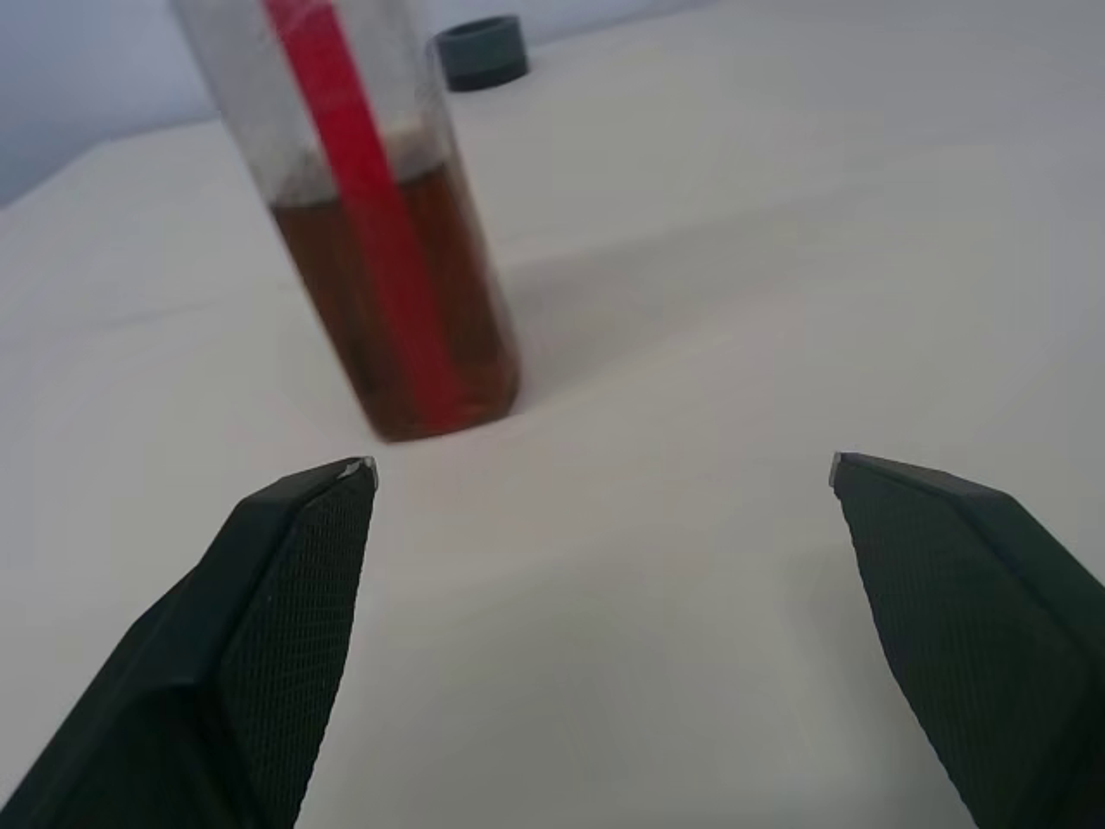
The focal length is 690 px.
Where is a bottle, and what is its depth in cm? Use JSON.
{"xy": [323, 85], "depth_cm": 13.2}
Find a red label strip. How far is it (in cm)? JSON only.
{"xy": [416, 344], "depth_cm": 16.9}
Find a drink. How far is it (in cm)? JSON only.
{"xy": [316, 228], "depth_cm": 15.1}
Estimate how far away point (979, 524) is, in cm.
7.0
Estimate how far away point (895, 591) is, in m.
0.085
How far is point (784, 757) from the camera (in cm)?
9.9
